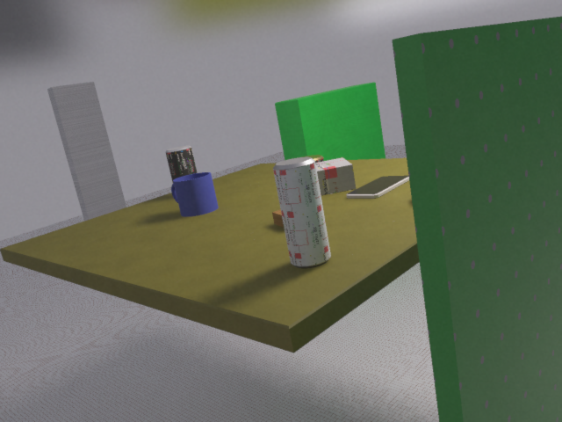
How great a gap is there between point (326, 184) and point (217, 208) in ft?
0.786

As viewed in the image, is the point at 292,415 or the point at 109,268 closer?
the point at 109,268

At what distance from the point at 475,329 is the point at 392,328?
153.9 centimetres

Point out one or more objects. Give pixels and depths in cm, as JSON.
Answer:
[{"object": "can", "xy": [302, 212], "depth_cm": 62.6}, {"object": "phone", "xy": [378, 187], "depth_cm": 97.3}, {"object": "box", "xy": [335, 176], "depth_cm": 102.4}, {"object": "mug", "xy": [195, 194], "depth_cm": 105.0}]

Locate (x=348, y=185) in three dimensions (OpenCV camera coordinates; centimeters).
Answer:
(13.5, -5.2, 102.9)

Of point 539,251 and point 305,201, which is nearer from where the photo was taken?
point 539,251

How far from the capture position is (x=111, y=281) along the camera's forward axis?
2.474 feet

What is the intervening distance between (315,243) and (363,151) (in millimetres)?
1796

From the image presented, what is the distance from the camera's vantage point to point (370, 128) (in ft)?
7.874

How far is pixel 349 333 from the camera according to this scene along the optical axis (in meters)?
1.884

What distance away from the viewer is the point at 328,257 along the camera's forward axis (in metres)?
0.654

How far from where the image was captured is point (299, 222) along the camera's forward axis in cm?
63.0

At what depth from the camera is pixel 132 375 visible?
6.148 feet

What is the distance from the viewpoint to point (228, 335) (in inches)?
80.62

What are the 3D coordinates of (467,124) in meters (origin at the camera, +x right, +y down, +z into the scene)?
(0.132, -0.061, 0.363)

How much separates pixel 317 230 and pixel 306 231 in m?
0.015

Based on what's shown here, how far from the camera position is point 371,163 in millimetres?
1274
